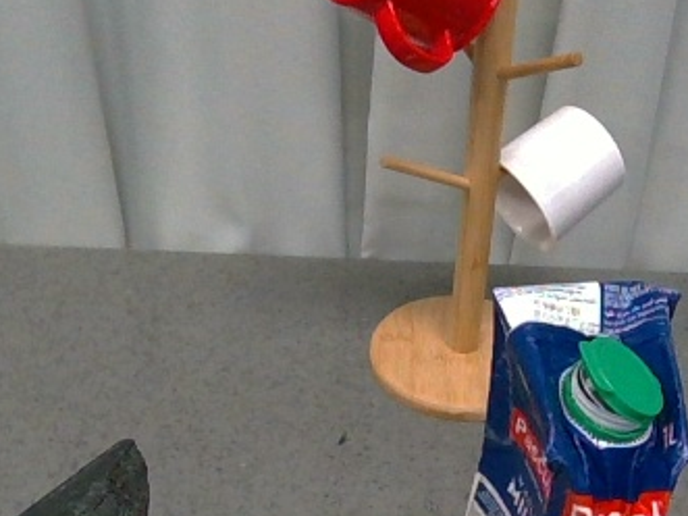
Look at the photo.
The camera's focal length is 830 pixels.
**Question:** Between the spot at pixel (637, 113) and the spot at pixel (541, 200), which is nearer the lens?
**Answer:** The nearer one is the spot at pixel (541, 200).

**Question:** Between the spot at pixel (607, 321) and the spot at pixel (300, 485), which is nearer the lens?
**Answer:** The nearer one is the spot at pixel (607, 321).

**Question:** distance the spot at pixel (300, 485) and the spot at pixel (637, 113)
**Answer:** Just about 37.4 centimeters.

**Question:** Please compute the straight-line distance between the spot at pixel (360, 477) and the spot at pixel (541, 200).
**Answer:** Looks like 19.5 centimeters.

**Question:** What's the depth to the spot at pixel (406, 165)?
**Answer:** 47.4 centimeters from the camera.

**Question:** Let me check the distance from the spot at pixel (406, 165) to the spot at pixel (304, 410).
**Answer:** Around 17.1 centimeters, point to point.

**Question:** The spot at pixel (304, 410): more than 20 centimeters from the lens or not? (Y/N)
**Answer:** Y

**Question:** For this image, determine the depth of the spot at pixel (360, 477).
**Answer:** Around 48.0 centimeters.

